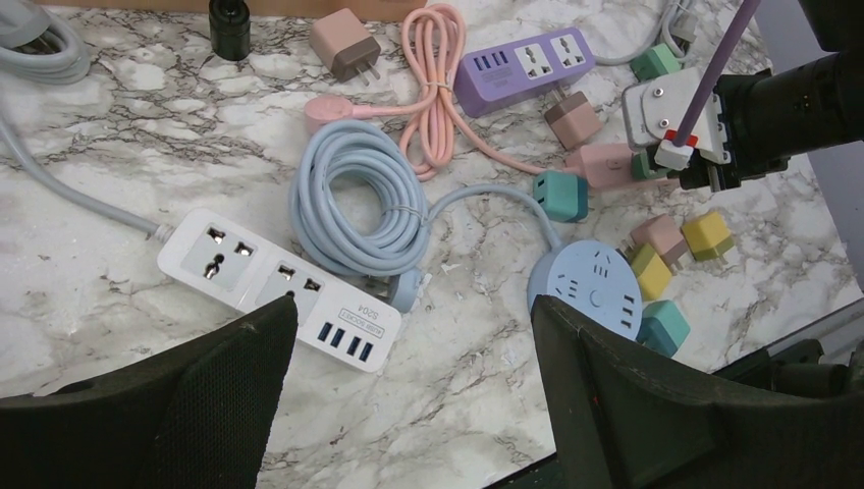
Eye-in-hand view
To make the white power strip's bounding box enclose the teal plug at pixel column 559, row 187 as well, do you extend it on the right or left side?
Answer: right
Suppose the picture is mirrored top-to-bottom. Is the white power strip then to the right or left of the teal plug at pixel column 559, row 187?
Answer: left
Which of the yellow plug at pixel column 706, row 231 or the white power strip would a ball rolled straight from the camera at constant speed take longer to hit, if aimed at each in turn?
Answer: the yellow plug
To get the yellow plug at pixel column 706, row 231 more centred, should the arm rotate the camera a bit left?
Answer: no
